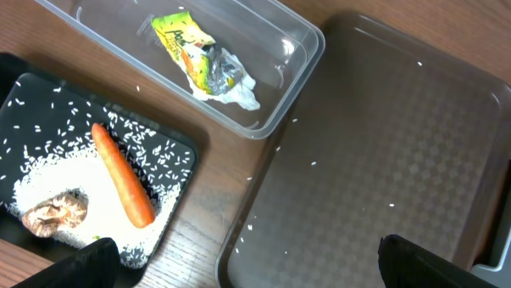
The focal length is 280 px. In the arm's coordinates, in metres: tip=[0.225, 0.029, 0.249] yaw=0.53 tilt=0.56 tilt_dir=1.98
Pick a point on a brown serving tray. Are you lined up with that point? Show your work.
Brown serving tray: pixel (387, 166)
Going straight down, the gripper lands at: (232, 200)
Error right in the image ≈ 0.205 m
Error up in the image ≈ 0.045 m
Image right, in the arm's axes = (cos(yaw), sin(yaw)) = (cos(0.53), sin(0.53)) = (0.863, 0.506)
Image up, in the arm's axes = (-sin(yaw), cos(yaw)) = (-0.506, 0.863)
Move = error right * image right + error up * image up = 0.205 * (0.863, 0.506) + 0.045 * (-0.506, 0.863) = (0.154, 0.143) m
Goal = tip + move = (0.225, 0.029) + (0.154, 0.143) = (0.379, 0.172) m
Length of the move = sqrt(0.154^2 + 0.143^2) = 0.210 m
Lined up (within 0.02 m)? 0.210 >= 0.02, so no
